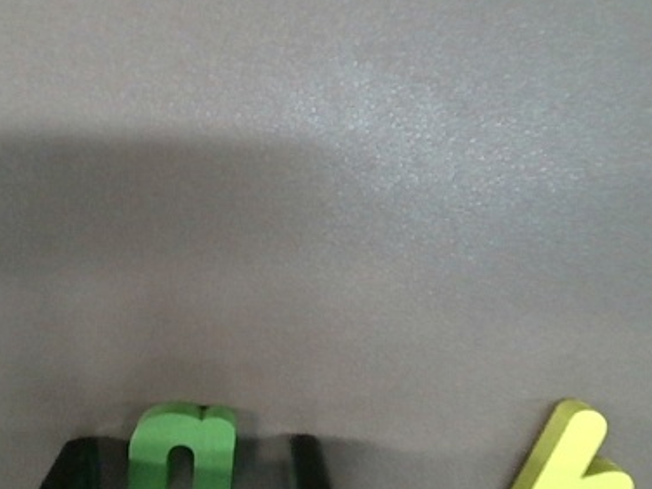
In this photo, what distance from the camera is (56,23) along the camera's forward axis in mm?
138

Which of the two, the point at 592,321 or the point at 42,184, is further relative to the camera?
the point at 592,321

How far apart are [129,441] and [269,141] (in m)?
0.075

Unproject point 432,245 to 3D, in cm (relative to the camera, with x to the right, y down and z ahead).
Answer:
(2.3, 0.0, 15.5)

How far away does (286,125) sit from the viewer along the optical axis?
14.7 cm

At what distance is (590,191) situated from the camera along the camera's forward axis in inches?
6.22

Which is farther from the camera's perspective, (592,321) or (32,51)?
(592,321)

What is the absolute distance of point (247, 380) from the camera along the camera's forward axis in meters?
0.153

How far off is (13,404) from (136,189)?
0.057m

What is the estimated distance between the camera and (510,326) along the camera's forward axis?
0.523 ft

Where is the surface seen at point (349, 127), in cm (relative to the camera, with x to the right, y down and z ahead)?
(0.5, -2.6, 14.9)

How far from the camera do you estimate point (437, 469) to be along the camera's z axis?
16.1cm

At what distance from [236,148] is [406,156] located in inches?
1.48

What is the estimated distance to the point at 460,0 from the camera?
0.489ft

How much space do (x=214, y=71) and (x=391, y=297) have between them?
0.209 ft

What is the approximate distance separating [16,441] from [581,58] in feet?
0.503

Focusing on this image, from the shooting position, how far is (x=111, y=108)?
0.464 ft

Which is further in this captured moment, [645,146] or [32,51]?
[645,146]

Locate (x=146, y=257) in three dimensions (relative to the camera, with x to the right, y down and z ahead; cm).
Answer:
(-4.0, 0.3, 14.6)

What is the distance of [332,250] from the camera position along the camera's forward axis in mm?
152

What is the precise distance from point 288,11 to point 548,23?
5.7 centimetres
